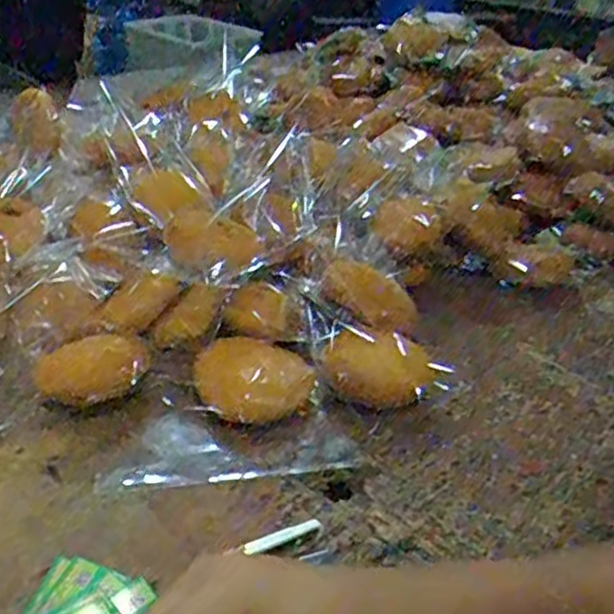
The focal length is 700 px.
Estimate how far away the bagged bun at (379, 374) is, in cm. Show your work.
Edges: (321, 355), (433, 383)
Actual size ≈ 8.8 cm
Size in pixels = √((433 - 321)² + (383 - 355)²) = 115 px
Depth = focal length · actual size / size in pixels = 700 · 8.8 / 115 = 53.6 cm
